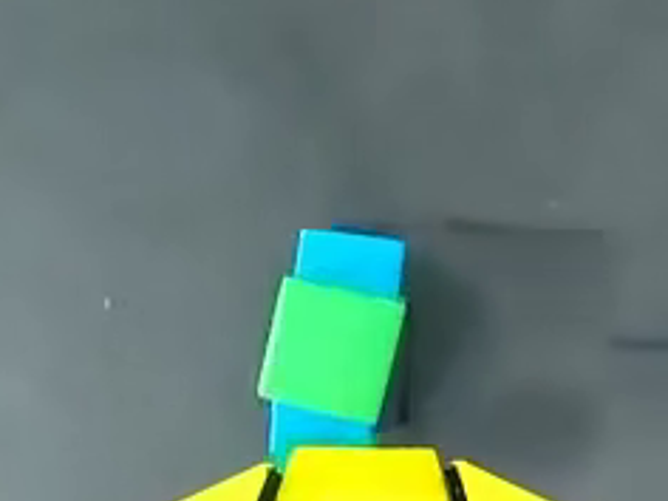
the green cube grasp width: 1in
